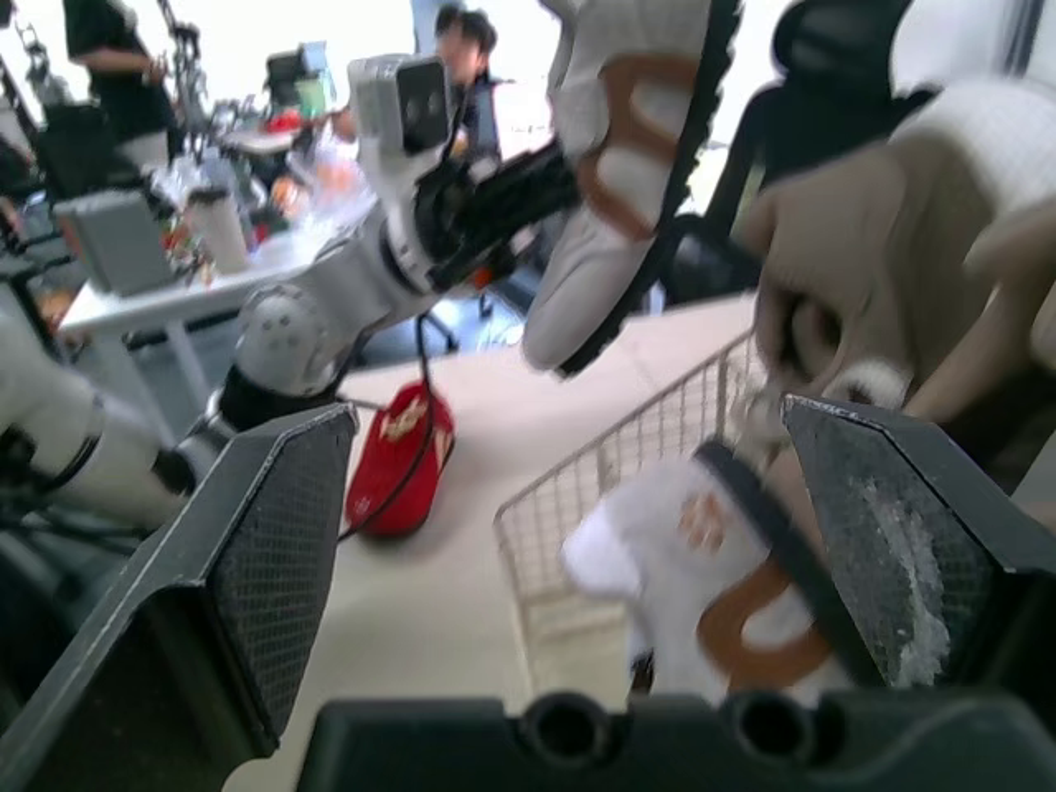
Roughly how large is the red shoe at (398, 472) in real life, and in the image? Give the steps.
Physical span ≈ 13.1 cm
Edge pixels: (376, 537), (427, 392)
Apparent span = √((427 - 376)² + (537 - 392)²) = 154 px
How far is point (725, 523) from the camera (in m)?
0.183
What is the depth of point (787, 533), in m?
0.177
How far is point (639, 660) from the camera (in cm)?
19.1
